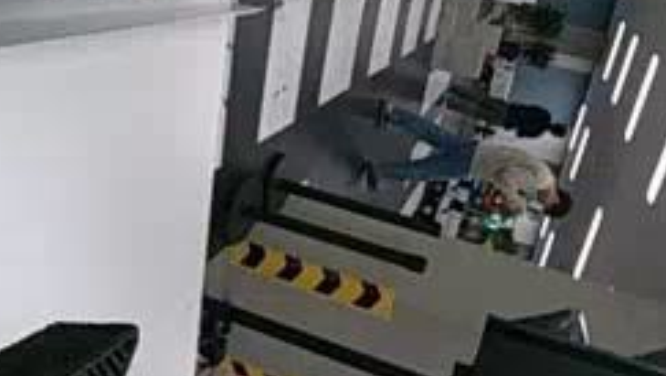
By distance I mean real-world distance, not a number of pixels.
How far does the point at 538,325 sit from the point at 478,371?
297 mm

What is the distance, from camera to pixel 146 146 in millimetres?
595

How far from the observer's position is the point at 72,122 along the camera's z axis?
1.603 ft

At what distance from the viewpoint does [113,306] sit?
0.63 m

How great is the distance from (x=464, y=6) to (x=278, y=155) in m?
4.60

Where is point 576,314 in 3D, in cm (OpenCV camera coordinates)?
(81.5, 42.0, 196.9)

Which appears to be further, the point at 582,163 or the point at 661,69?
the point at 582,163

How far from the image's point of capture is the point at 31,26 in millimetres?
405

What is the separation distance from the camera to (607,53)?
520.99 inches

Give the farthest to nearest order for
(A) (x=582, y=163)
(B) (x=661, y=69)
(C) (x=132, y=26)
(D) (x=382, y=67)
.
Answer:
(A) (x=582, y=163), (B) (x=661, y=69), (D) (x=382, y=67), (C) (x=132, y=26)

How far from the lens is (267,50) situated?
8.456 ft

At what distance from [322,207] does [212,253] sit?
3.035ft

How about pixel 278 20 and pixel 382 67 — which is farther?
pixel 382 67

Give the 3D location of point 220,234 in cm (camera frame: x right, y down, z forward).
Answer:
(-50.1, 20.5, 271.7)

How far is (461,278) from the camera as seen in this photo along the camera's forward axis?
9.664 feet

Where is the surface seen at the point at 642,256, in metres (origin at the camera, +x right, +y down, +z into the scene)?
(3.139, 0.693, 5.901)

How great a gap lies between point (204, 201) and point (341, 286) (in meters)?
2.01

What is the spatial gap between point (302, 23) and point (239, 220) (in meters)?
0.99

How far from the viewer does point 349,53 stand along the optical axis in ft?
12.02

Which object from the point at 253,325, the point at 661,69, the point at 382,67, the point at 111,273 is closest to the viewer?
the point at 111,273

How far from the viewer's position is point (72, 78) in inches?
18.63

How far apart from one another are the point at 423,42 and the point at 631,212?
328.9 cm
